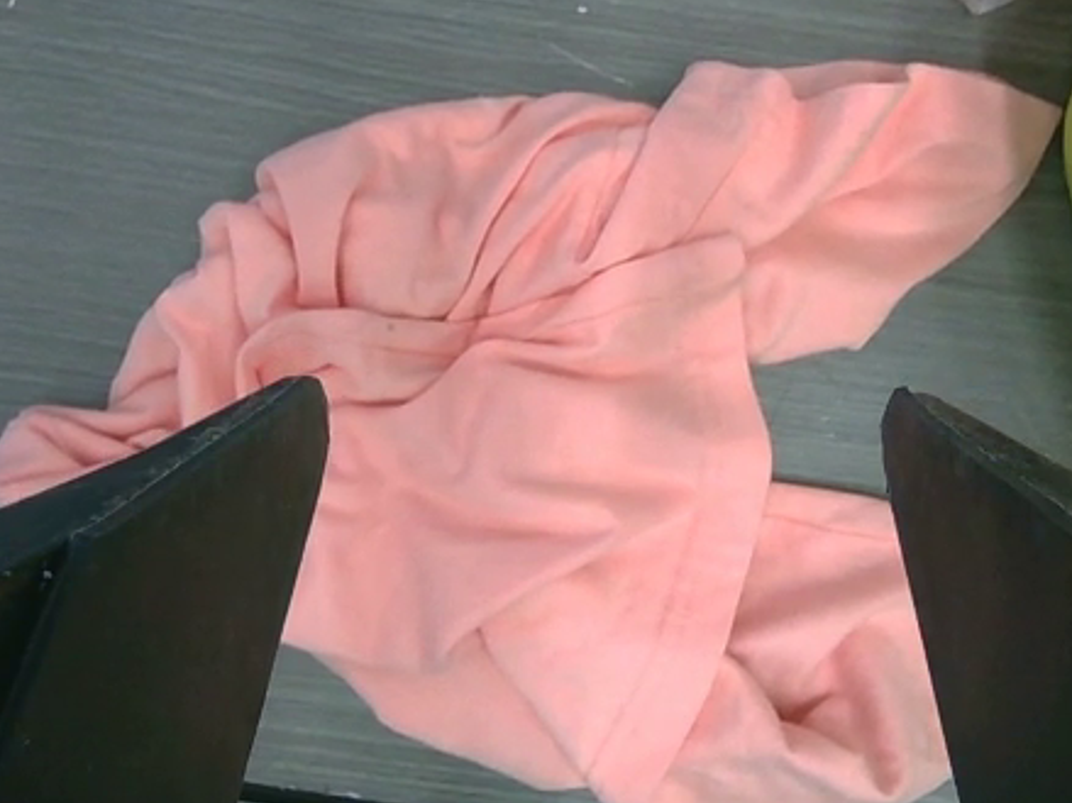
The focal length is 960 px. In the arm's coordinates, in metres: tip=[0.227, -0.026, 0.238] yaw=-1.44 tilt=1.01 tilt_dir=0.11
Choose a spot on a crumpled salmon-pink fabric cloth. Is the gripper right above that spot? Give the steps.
Crumpled salmon-pink fabric cloth: pixel (543, 338)
Where the gripper would land: (589, 409)
Error right in the picture ≈ -0.016 m
Error up in the picture ≈ 0.024 m
Picture right, in the arm's axes = (cos(yaw), sin(yaw)) = (cos(-1.44), sin(-1.44)) = (0.130, -0.991)
Picture up, in the arm's axes = (-sin(yaw), cos(yaw)) = (0.991, 0.130)
Move = error right · picture right + error up · picture up = -0.016 · (0.130, -0.991) + 0.024 · (0.991, 0.130) = (0.022, 0.019) m
Target = tip + move = (0.227, -0.026) + (0.022, 0.019) = (0.249, -0.007) m
Distance to move = √(0.022² + 0.019²) = 0.029 m
Lined up (within 0.02 m)? 0.029 ≥ 0.02, so no
